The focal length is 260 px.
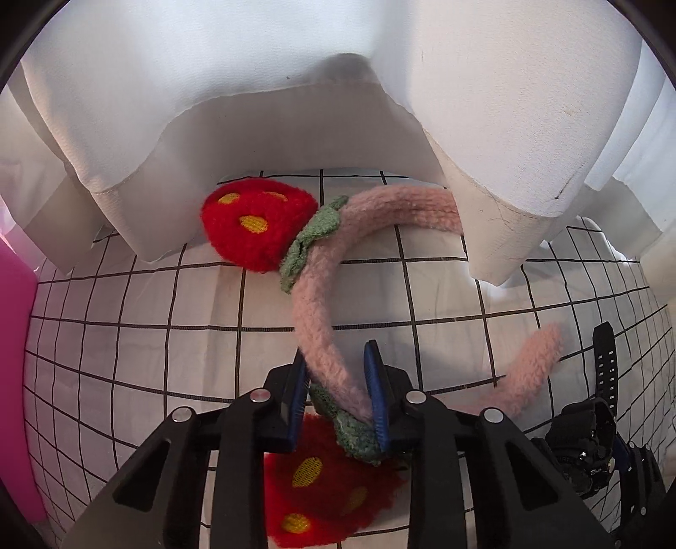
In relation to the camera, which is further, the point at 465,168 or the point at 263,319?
the point at 263,319

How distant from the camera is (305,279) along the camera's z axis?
116 millimetres

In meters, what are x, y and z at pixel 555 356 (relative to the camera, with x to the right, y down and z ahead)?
(0.131, 0.044, 0.111)

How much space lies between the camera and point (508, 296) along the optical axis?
5.73 inches

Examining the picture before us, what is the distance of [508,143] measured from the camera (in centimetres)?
6.9

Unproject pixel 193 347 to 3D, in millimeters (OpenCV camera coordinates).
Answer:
(-81, 36, 126)

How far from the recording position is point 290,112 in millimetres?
138

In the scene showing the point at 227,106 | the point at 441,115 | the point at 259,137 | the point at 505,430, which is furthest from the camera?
the point at 259,137

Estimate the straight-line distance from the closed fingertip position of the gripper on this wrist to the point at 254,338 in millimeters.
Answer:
45

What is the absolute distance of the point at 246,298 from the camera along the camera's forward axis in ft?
0.461

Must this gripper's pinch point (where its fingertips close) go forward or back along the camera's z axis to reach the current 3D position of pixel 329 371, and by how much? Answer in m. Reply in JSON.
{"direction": "back", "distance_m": 0.033}

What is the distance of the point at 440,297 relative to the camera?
5.69 inches

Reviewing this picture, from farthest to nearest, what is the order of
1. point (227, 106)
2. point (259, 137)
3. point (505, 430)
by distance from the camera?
point (259, 137) > point (227, 106) > point (505, 430)

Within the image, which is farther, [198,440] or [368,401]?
[368,401]

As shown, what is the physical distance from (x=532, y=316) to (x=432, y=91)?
15.1 centimetres

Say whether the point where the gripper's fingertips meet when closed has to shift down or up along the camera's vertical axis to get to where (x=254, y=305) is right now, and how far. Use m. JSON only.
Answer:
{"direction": "up", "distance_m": 0.023}

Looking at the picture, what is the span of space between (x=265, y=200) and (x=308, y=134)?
6.9 centimetres

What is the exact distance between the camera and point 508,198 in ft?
0.284

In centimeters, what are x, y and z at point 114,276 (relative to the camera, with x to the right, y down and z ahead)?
(-17.0, -0.6, 14.3)

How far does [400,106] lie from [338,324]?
139 millimetres

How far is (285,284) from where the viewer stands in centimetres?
12.1

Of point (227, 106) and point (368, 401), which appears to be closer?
point (368, 401)

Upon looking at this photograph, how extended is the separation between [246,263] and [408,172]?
0.136 metres

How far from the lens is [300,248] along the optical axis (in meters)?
0.118

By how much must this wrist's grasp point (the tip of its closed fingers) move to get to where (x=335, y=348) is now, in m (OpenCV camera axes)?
(-0.001, -0.008, -0.026)

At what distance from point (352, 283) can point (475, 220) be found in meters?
0.075

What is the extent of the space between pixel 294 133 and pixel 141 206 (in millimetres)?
108
